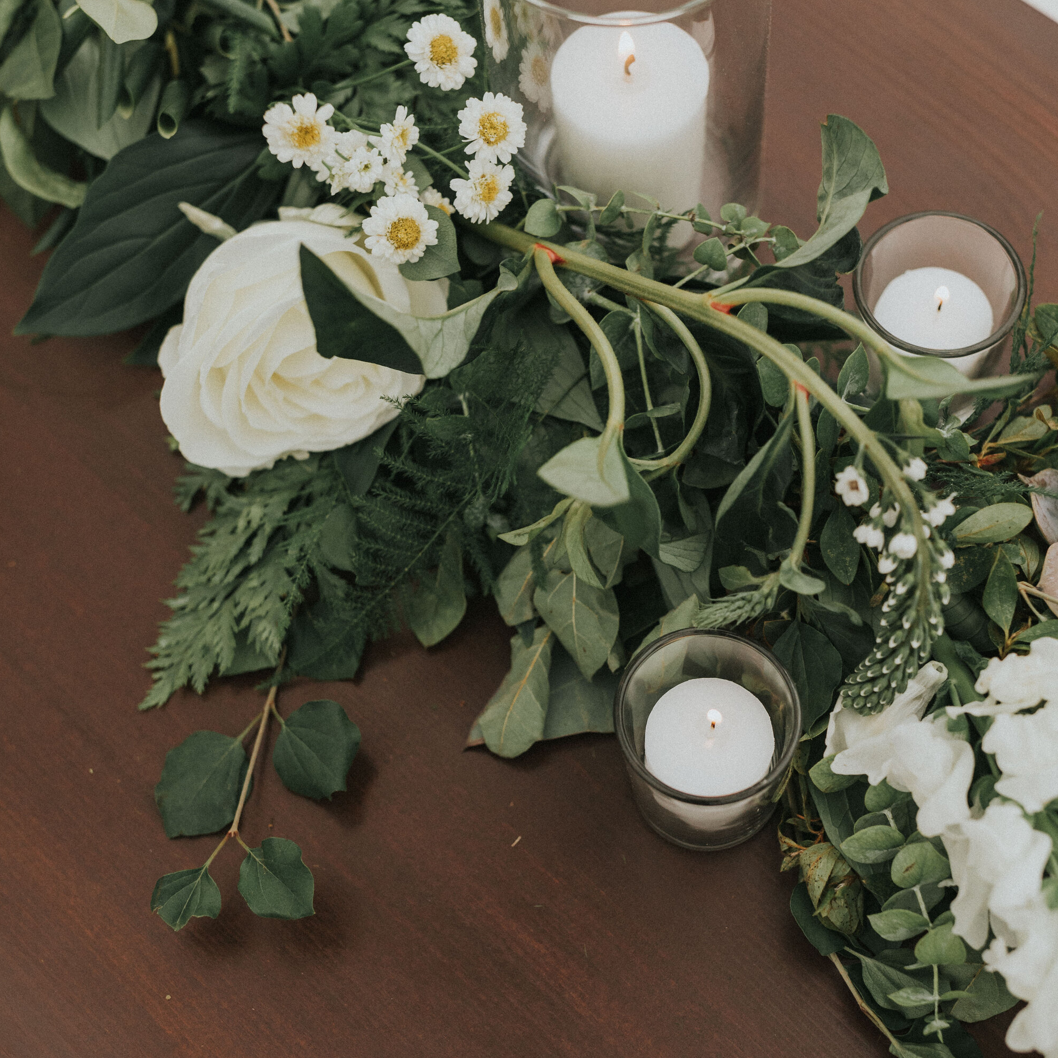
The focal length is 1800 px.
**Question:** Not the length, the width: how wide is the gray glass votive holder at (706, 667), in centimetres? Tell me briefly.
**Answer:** The gray glass votive holder at (706, 667): about 5.8 cm.

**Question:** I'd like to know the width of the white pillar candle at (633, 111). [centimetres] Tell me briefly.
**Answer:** My estimate is 4.9 cm.

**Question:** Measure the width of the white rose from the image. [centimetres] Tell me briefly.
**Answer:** It measures about 7.7 cm.

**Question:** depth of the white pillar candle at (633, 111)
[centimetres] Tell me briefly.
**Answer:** 56.8 cm.

